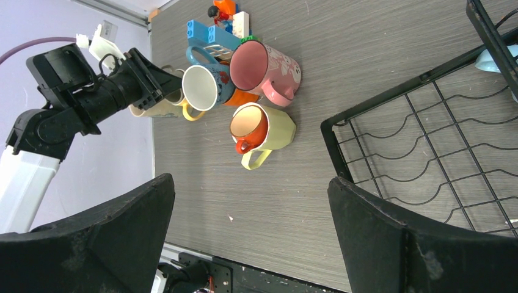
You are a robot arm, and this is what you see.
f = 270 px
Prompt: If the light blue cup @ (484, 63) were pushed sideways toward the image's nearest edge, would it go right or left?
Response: Right

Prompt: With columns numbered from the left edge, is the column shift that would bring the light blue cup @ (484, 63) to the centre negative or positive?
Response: Negative

